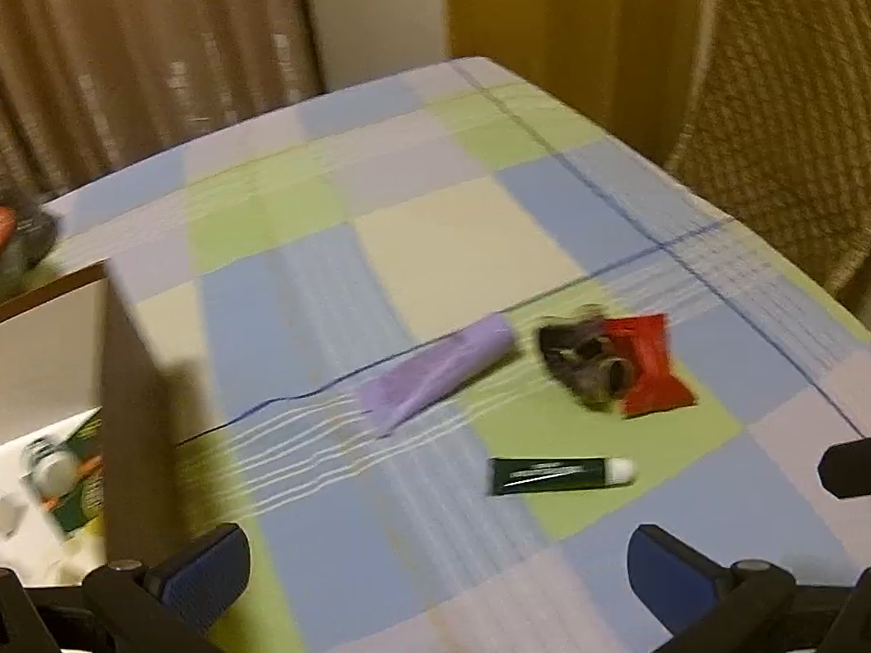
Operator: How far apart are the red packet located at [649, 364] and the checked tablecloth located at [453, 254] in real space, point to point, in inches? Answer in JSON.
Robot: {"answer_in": 7.7}
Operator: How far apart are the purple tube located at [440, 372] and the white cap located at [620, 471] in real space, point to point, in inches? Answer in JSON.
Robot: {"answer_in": 5.0}
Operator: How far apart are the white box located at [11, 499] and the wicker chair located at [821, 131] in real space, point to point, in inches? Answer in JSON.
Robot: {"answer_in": 40.5}
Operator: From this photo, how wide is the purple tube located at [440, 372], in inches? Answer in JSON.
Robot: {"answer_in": 1.5}
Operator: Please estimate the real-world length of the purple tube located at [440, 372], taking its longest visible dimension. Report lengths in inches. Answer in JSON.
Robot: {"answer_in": 4.3}
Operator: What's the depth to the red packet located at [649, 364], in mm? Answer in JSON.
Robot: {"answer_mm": 359}
